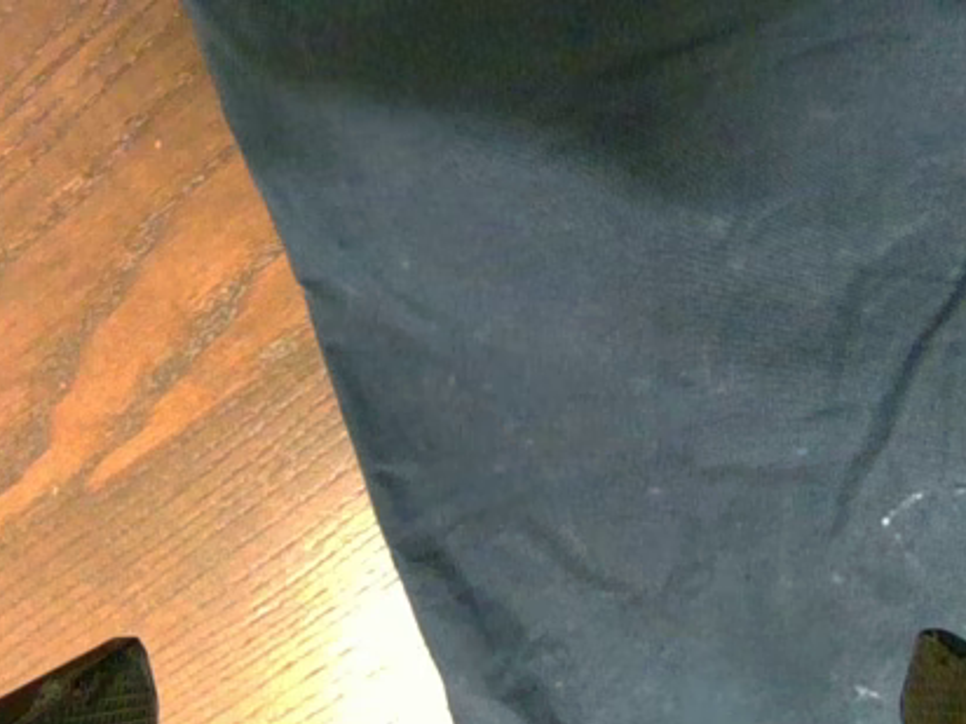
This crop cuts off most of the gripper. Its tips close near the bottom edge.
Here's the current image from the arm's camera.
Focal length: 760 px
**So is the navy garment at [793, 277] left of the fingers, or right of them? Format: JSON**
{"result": "right"}

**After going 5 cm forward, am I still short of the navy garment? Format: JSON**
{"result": true}

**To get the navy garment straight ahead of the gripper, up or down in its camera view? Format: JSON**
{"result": "up"}

